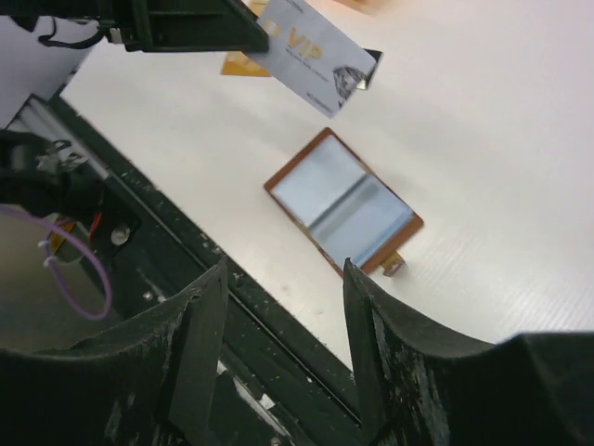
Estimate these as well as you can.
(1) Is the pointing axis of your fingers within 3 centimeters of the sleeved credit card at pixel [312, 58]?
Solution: yep
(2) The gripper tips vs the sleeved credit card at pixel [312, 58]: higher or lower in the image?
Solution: lower
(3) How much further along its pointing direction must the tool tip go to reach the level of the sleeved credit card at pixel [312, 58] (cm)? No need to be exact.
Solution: 18 centimeters
